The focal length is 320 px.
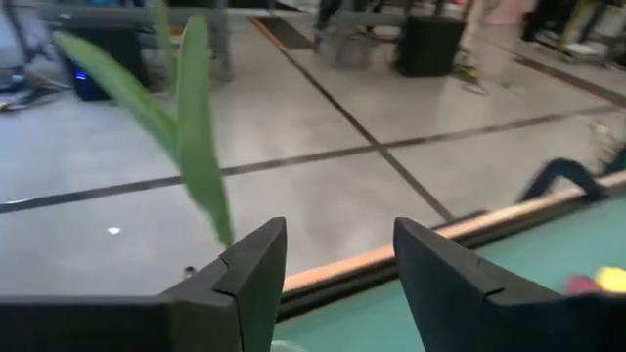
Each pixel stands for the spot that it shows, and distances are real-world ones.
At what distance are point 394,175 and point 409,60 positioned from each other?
1.953 metres

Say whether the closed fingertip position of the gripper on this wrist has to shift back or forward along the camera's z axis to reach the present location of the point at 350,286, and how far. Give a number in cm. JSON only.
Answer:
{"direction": "forward", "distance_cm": 22.4}

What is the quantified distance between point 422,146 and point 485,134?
2.261ft

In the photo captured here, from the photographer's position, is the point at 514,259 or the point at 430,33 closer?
the point at 514,259

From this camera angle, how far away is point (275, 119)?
2.380m

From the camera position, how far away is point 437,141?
2.405 m

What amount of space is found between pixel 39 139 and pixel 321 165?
170.0 cm

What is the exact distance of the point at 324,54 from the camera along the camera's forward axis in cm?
371.6

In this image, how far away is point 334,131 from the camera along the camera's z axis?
2.345 m

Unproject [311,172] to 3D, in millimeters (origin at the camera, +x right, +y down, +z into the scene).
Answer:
(-22, -37, 1922)

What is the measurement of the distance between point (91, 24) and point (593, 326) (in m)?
2.722

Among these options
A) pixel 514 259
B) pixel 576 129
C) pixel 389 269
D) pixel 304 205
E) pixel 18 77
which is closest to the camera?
pixel 389 269

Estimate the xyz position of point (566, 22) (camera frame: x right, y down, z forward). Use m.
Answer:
(3.644, -2.268, 4.539)

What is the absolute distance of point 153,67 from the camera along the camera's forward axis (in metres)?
2.703

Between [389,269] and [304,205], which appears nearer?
[389,269]

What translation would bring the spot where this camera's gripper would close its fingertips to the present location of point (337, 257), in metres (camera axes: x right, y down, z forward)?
(0.093, 0.340, 1.330)

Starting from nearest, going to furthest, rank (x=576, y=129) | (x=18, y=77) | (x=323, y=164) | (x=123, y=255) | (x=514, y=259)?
(x=514, y=259)
(x=123, y=255)
(x=323, y=164)
(x=18, y=77)
(x=576, y=129)

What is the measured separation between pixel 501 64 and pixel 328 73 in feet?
8.392

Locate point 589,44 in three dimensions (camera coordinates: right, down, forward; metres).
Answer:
(3.946, -1.931, 4.515)

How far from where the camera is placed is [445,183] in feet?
6.520

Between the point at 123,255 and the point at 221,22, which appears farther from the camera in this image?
the point at 221,22

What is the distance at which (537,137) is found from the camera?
2.644 m

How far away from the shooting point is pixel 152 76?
8.627 ft

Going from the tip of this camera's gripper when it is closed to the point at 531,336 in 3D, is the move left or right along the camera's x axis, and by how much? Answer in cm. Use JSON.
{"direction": "right", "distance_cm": 2.4}

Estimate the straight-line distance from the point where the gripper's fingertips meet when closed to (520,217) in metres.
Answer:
0.442

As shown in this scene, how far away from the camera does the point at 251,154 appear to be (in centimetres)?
199.5

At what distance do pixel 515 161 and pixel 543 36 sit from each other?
377.7 centimetres
